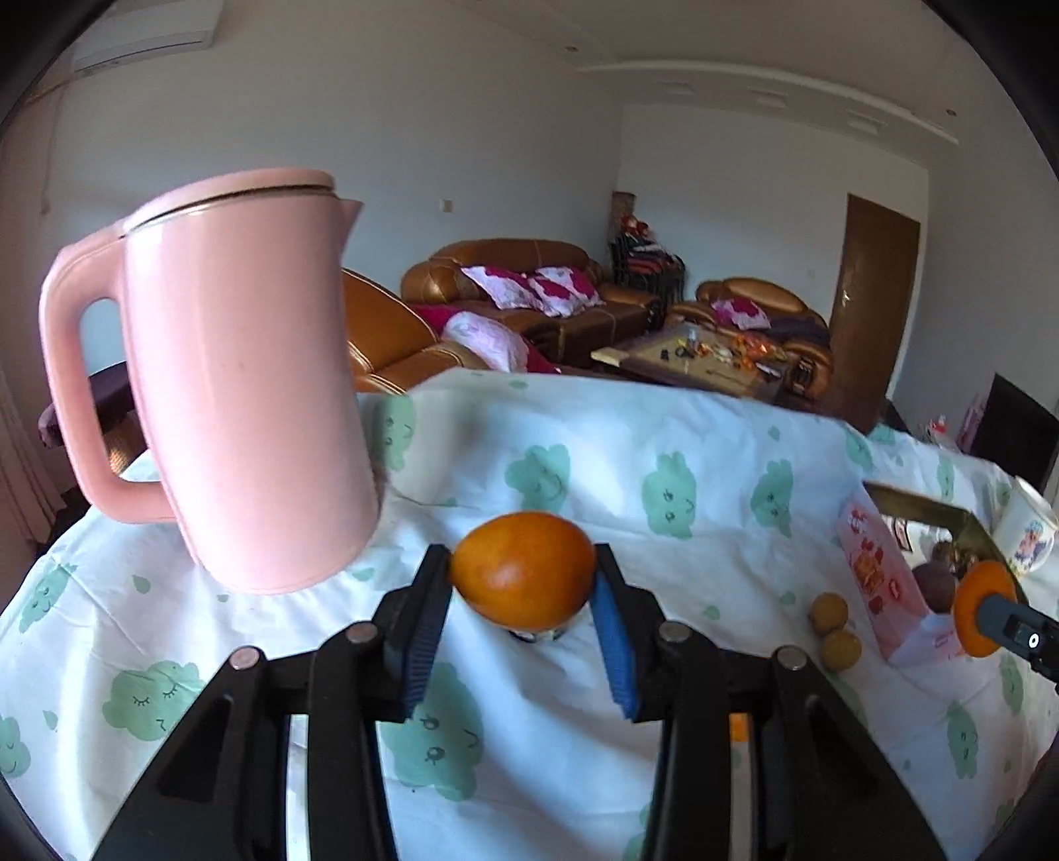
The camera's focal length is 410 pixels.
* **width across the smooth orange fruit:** 4 cm
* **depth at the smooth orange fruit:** 10 cm
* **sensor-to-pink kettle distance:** 15 cm
